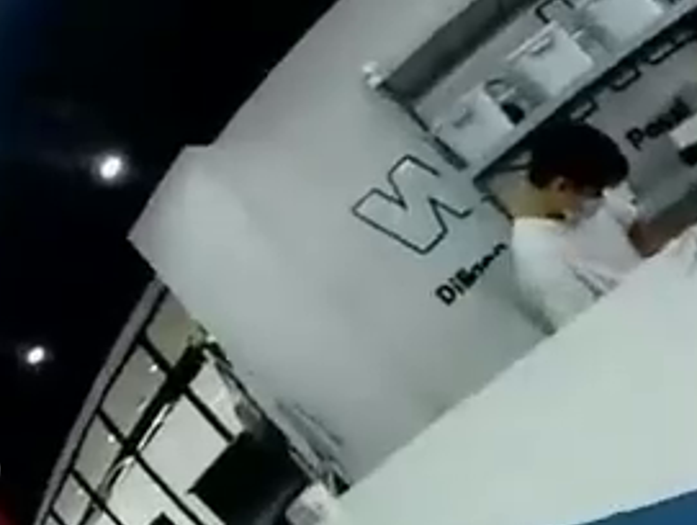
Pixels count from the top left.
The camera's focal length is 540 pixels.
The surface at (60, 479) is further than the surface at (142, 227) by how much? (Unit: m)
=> 1.52
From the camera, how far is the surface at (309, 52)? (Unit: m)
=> 2.97
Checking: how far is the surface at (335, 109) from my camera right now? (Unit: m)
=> 2.97
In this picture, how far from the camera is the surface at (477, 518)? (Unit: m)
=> 0.58
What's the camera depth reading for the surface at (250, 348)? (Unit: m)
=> 3.14
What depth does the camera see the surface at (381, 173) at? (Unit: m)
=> 2.94
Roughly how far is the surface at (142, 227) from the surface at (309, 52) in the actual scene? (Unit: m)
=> 1.46
